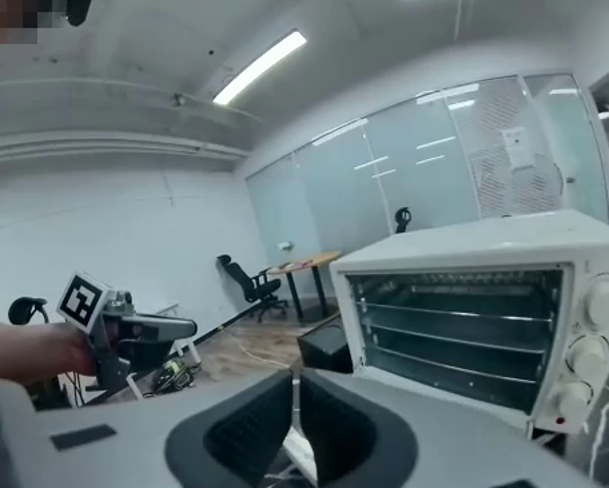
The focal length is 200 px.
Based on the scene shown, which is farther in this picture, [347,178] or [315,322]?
[347,178]

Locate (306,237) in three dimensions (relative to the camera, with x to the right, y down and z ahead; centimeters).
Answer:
(3.3, -10.8, 318.9)

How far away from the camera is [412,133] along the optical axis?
7.273ft

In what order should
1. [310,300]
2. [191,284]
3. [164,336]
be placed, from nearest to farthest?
[164,336] < [191,284] < [310,300]

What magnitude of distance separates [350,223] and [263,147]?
1981 millimetres

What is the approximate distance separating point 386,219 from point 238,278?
230.1 cm

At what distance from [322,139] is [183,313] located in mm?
3123

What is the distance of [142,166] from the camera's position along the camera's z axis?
2.300m

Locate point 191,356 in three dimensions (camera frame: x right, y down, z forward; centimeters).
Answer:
(-140.8, 136.7, 204.4)

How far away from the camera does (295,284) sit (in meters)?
3.411

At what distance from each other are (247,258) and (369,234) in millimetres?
2096

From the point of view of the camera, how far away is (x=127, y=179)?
6.879ft

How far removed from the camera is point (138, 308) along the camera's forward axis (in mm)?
1899

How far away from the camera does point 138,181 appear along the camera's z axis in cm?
222.5

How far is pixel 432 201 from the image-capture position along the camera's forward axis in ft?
7.381

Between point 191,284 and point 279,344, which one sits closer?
point 279,344

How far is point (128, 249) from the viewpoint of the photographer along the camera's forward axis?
77.81 inches
